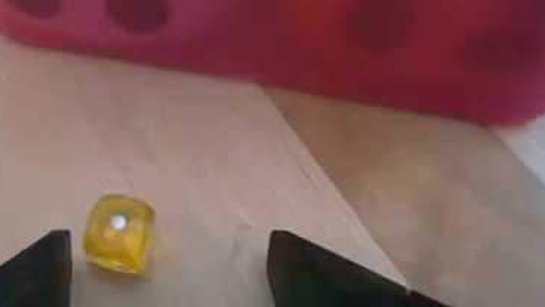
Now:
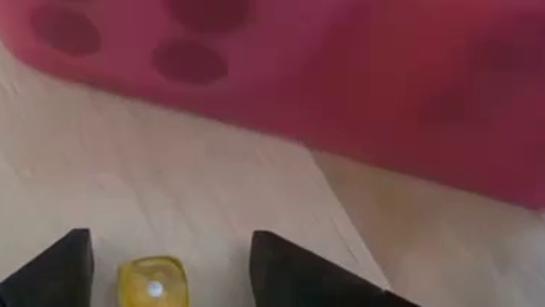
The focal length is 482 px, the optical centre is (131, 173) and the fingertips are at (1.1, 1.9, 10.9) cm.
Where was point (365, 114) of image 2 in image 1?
[299, 45]
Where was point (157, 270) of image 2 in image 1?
[120, 207]
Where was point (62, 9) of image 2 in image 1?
out of view
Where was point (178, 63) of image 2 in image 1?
[129, 10]
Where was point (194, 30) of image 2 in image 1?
out of view
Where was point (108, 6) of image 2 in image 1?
out of view
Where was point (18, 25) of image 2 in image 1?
out of view
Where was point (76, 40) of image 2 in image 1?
[39, 1]
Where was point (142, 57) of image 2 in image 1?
[98, 9]
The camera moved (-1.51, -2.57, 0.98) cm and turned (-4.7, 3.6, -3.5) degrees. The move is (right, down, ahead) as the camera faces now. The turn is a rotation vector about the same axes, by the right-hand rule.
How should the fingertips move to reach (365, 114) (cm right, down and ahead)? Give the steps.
In image 1: (299, 45)
Lens distortion: small
Without the rotation = (299, 45) rotated by (4.7, -3.6, 3.5) degrees = (278, 14)
Parallax in y = 14 - 114 = -100 px
Pixels from centre = 14 - 173 = -159 px
Depth = (focal length * move down - pixels from centre * move ahead) / parallax = (482 * (-2.57) - (-159) * 0.98) / (-100) = (-1238.74 - (-155.82)) / (-100) = -1082.92 / (-100) = 10.8 cm
Right of the camera = (x - centre x) * depth / focal length = (365 - 131) * 10.8 / 482 = 5.2 cm
Down from the camera = (y - centre y) * depth / focal length = (114 - 173) * 10.8 / 482 = -1.3 cm
From the fingertips = (right, down, depth) - fingertips = (5.2, -1.3, 10.8) - (1.1, 1.9, 10.9) = (4.1, -3.2, -0.1) cm
If I closed now, would that point be between the fingertips? no
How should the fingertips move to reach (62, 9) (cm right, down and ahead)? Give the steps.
In image 1: out of view, so can't triangulate
Depth by eye: about 10.4 cm
Right of the camera = (x - centre x) * depth / focal length = (62 - 131) * 10.4 / 482 = -1.5 cm
Down from the camera = (y - centre y) * depth / focal length = (9 - 173) * 10.4 / 482 = -3.5 cm
From the fingertips = (right, down, depth) - fingertips = (-1.5, -3.5, 10.4) - (1.1, 1.9, 10.9) = (-2.6, -5.4, -0.5) cm
If I closed now, would that point be between the fingertips? no
